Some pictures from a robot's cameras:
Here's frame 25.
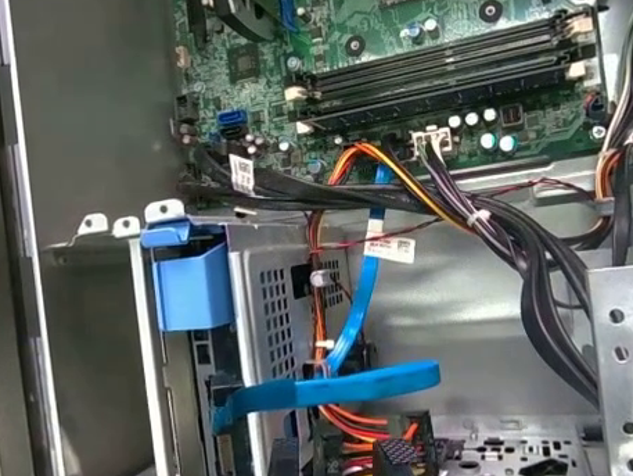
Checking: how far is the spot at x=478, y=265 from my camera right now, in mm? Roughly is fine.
about 317mm
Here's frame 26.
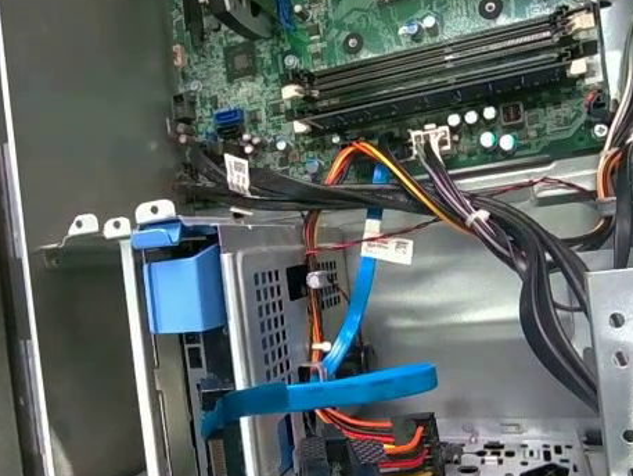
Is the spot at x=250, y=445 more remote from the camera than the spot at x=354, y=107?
no
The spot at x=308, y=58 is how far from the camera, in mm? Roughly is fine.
about 326mm
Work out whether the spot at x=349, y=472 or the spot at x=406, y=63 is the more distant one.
the spot at x=406, y=63
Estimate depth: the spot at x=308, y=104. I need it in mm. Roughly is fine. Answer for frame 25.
about 324mm
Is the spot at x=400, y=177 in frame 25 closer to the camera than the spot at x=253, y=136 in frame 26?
yes
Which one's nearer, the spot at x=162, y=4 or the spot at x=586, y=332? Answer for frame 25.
the spot at x=586, y=332
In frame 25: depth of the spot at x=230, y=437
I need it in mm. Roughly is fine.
about 203mm
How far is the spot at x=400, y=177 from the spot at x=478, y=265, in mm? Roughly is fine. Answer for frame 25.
about 88mm
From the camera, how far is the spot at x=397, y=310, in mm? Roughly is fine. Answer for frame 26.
about 328mm
